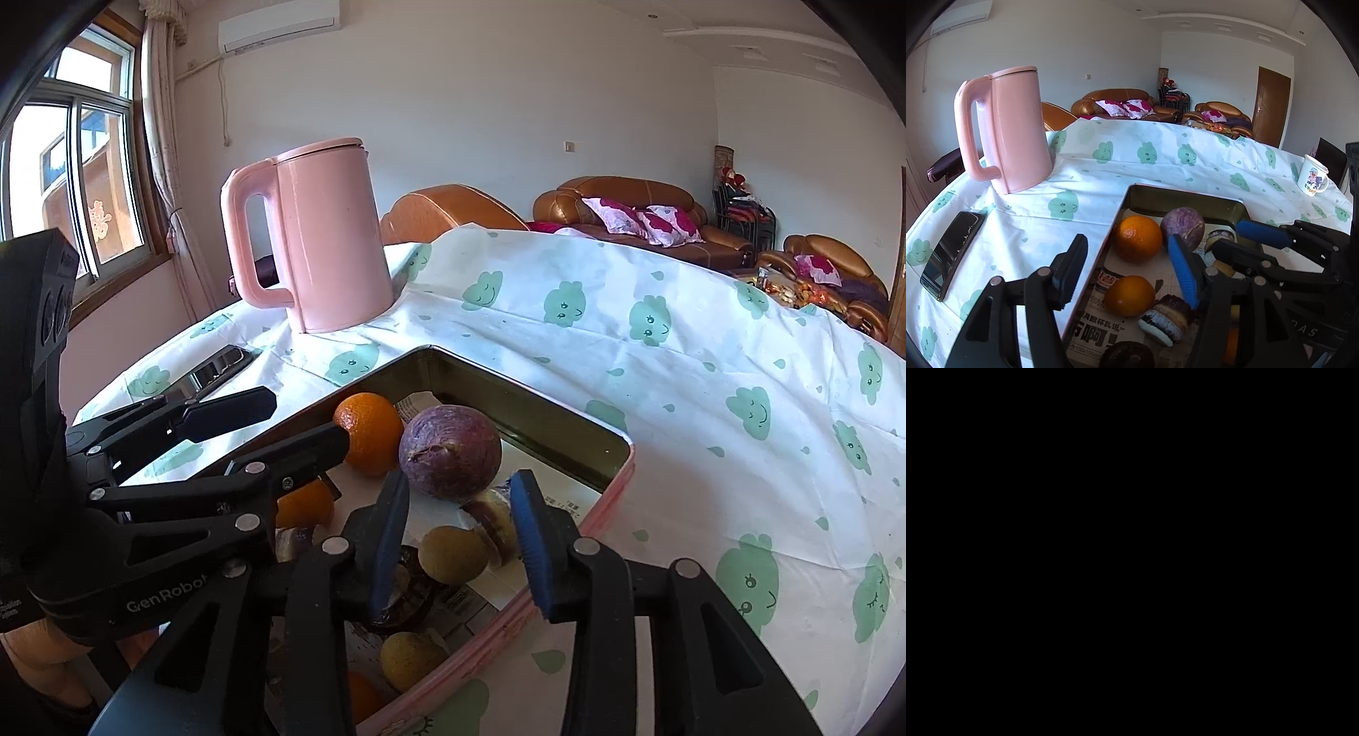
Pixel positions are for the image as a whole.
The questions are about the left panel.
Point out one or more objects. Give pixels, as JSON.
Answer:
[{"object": "window", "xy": [85, 165]}]

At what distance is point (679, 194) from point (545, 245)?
3.432 m

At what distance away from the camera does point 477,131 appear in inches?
78.29

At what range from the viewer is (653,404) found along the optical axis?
0.224 meters

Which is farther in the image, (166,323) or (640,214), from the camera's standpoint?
(640,214)

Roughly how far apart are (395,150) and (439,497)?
2.438 meters

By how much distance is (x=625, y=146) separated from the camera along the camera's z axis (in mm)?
2338

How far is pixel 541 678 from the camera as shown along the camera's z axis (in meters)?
0.100

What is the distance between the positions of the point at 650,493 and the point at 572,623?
0.087 m

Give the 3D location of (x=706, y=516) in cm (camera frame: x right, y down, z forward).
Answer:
(13.6, 7.0, 14.6)

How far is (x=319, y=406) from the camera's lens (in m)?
0.186

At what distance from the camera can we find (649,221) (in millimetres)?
2121

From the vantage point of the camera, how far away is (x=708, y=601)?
48mm

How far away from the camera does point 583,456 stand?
173 millimetres

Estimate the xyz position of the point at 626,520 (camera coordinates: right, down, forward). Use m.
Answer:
(0.088, 0.068, 0.157)

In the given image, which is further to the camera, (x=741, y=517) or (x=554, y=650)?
(x=741, y=517)

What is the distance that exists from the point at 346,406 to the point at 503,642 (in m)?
0.140

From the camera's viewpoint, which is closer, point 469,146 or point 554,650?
point 554,650
